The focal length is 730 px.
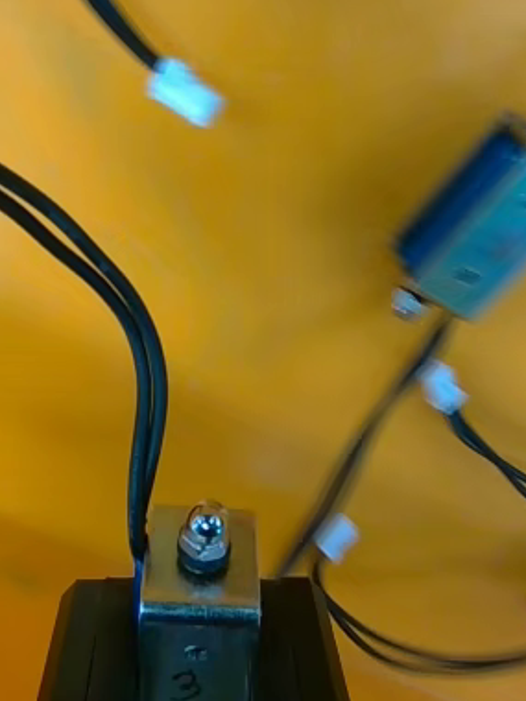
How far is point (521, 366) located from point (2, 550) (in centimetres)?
11.6

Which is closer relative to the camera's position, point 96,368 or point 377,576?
point 96,368

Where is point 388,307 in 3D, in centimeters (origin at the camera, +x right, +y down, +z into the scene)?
(2.3, -0.8, 13.8)

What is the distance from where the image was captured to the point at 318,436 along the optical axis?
6.11 inches

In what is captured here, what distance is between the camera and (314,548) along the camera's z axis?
17.3cm

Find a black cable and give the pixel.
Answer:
(58, 209)

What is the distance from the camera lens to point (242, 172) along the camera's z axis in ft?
0.395

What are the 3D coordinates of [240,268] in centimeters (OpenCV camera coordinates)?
(-0.4, -1.5, 13.1)

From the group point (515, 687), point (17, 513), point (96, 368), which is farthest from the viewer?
point (515, 687)

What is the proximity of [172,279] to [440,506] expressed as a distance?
0.081 meters

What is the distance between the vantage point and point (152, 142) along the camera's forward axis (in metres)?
0.116

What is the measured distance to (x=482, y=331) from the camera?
0.142 m

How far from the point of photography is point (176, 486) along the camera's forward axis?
0.161 m

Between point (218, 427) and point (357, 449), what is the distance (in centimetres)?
3.0

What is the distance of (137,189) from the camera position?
0.121 m

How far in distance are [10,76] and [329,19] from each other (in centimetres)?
5.1

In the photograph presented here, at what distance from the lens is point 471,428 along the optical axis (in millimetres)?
154

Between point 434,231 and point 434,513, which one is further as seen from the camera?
point 434,513
